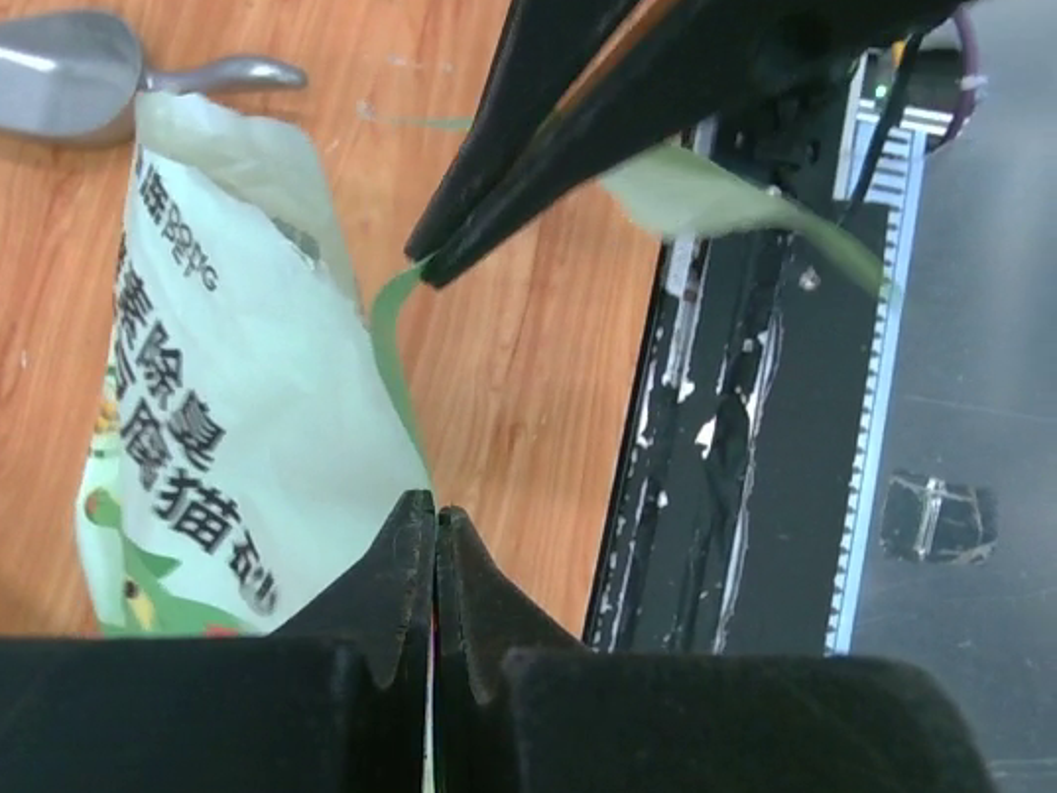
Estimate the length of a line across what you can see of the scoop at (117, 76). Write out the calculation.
Real size ≈ 7.0 cm
Endpoints: (106, 144), (126, 24)
Size in the image = √((126 - 106)² + (144 - 24)²) = 122 px
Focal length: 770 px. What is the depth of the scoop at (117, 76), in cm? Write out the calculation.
Distance = focal length · real size / size in the image = 770 · 7.0 / 122 = 44.2 cm
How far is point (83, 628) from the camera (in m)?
0.425
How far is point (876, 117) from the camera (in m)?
0.443
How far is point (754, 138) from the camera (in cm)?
44.2
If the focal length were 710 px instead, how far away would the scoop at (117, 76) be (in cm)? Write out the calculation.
Distance = focal length · real size / size in the image = 710 · 7.0 / 122 = 40.7 cm
